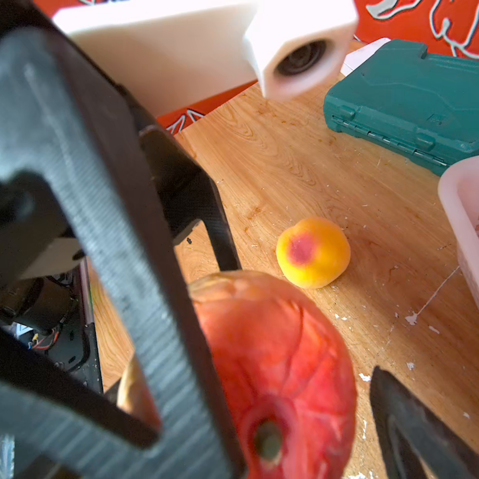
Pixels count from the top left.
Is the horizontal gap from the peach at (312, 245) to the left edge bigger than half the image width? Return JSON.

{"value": "yes"}

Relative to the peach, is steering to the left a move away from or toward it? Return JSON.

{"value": "away from"}

